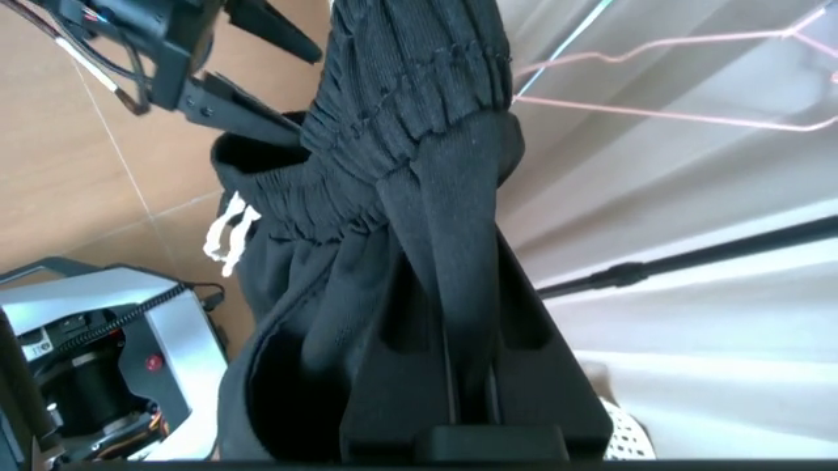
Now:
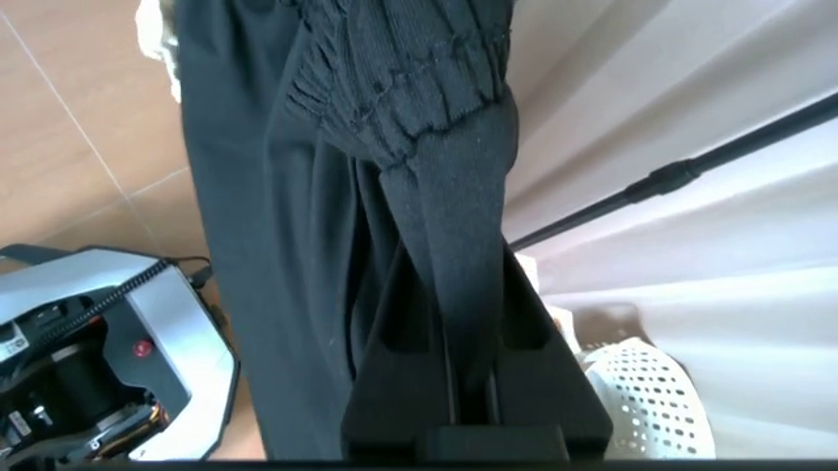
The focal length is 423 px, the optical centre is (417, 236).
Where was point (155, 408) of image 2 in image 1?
[154, 417]
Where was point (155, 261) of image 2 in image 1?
[174, 284]
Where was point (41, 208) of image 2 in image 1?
[74, 221]
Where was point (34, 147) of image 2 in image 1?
[76, 164]
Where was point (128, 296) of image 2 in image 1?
[147, 314]
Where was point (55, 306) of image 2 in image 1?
[81, 316]
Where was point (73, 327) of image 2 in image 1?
[95, 337]
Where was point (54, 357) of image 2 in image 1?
[74, 362]
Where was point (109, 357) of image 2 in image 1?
[123, 368]
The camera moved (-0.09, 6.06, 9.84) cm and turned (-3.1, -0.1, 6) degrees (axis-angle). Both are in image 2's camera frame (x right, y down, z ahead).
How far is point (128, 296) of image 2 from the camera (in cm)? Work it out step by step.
In image 1: (147, 314)
Lens distortion: small
Without the rotation = (147, 314) rotated by (3.1, 0.1, -6) degrees = (159, 318)
Parallax in x = 159 - 128 = 31 px
Pixels from centre = 159 - 417 = -258 px
Depth = (focal length * move right - pixels from centre * move ahead) / parallax = (423 * (-0.09) - (-258) * 9.84) / 31 = (-38.07 - (-2538.72)) / 31 = 2500.65 / 31 = 80.7 cm
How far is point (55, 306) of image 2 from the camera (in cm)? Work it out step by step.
In image 1: (81, 316)
Lens distortion: small
Without the rotation = (81, 316) rotated by (3.1, 0.1, -6) degrees = (95, 327)
Parallax in x = 95 - 55 = 40 px
Pixels from centre = 95 - 417 = -322 px
Depth = (focal length * move right - pixels from centre * move ahead) / parallax = (423 * (-0.09) - (-322) * 9.84) / 40 = (-38.07 - (-3168.48)) / 40 = 3130.41 / 40 = 78.3 cm
